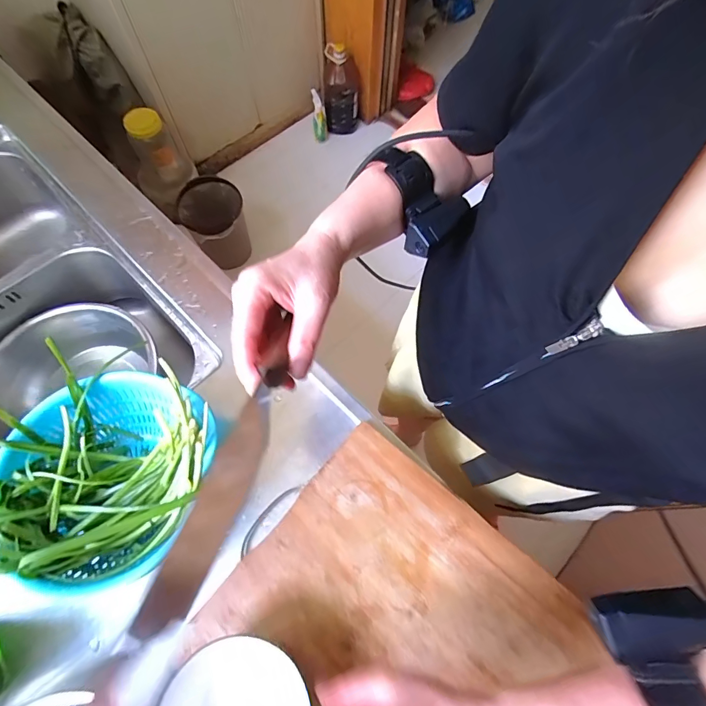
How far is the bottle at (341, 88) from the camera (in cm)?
150.7
